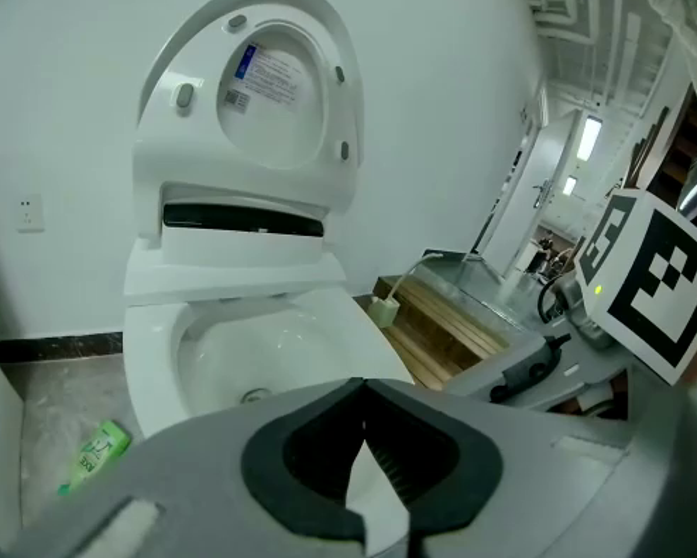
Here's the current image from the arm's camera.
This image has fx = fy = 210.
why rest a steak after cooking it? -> So it keeps its juices
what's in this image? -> A wrist or gripper camera view of a white toilet against a plain wall, with black-edged gripper jaws in the foreground.
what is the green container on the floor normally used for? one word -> Cleaning
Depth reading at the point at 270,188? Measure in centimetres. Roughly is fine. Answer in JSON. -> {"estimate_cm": 33}
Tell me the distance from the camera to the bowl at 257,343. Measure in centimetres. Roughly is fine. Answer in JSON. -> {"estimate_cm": 43}
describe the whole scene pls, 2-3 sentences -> A white toilet with its lid up stands against a pale wall, with a green bottle lying on the grey floor to the left. To the right there's a wooden structure with a white cable and adapter, a block with black-and-white fiducial markers, and an open door further back. The gripper holding the camera fills the bottom of the frame.
